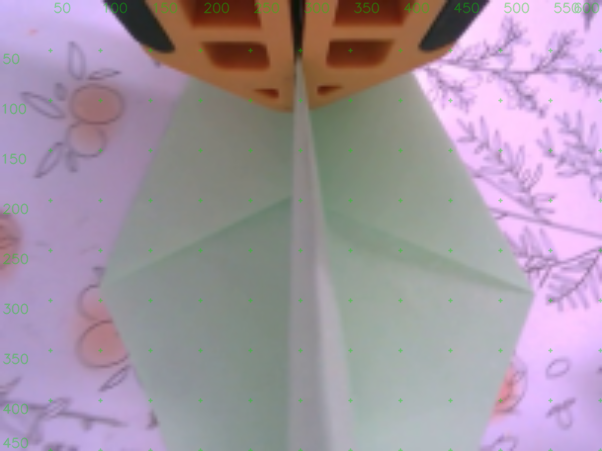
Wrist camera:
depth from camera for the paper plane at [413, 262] 9.7 cm
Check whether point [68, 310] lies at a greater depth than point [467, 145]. No
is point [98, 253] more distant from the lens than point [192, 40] Yes
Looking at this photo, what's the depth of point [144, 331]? 9.0 cm
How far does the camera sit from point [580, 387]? 11.0 cm
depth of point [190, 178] 9.6 cm
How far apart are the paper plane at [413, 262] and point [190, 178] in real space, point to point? 6.2 cm
